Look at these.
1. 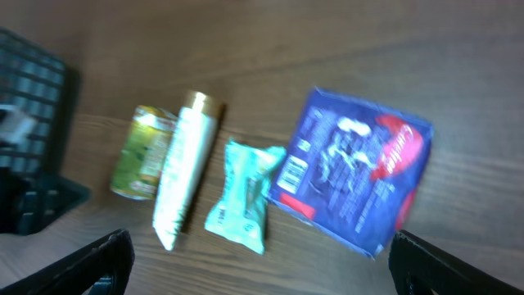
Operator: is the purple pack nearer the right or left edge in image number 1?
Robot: right
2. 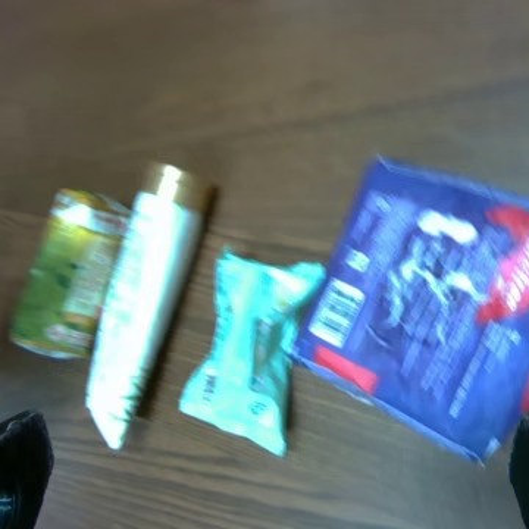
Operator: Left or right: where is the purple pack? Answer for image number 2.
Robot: right
